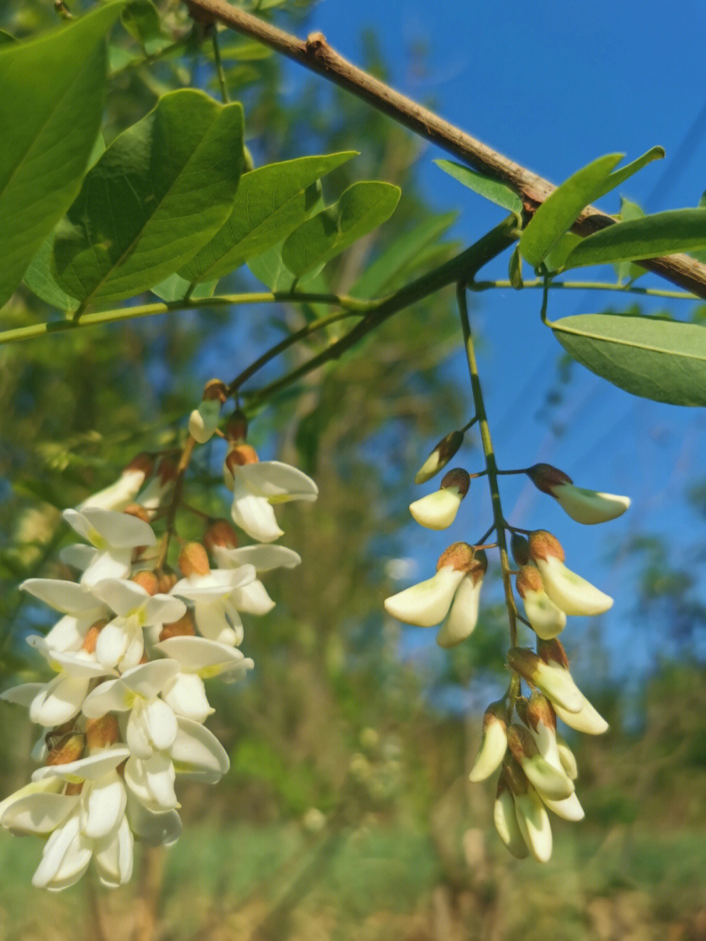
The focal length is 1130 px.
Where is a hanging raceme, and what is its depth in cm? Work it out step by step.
Position in the image: (544, 610)
Opposite edges: (459, 290), (544, 859)
Span in pixels = sqrt((544 - 459)^2 + (859 - 290)^2) = 575 px
Actual span ≈ 10.1 cm
Distance = focal length * actual span / span in pixels = 1130 * 10.1 / 575 = 19.8 cm
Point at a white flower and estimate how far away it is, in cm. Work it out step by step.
Position in the image: (577, 496)
Opposite edges: (527, 471), (620, 516)
Span in pixels = sqrt((620 - 527)^2 + (516 - 471)^2) = 103 px
Actual span ≈ 1.8 cm
Distance = focal length * actual span / span in pixels = 1130 * 1.8 / 103 = 19.7 cm
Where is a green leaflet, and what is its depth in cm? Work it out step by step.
Position in the image: (151, 199)
Opposite edges: (72, 295), (231, 104)
Span in pixels = sqrt((231 - 72)^2 + (295 - 104)^2) = 249 px
Actual span ≈ 3.8 cm
Distance = focal length * actual span / span in pixels = 1130 * 3.8 / 249 = 17.2 cm
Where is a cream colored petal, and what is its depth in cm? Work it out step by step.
Position in the image: (426, 598)
Opposite edges: (393, 616), (463, 577)
Span in pixels = sqrt((463 - 393)^2 + (616 - 577)^2) = 80 px
Actual span ≈ 1.4 cm
Distance = focal length * actual span / span in pixels = 1130 * 1.4 / 80 = 19.8 cm
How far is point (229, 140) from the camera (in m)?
0.165
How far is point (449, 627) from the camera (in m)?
0.197
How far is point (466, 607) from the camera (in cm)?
19.8
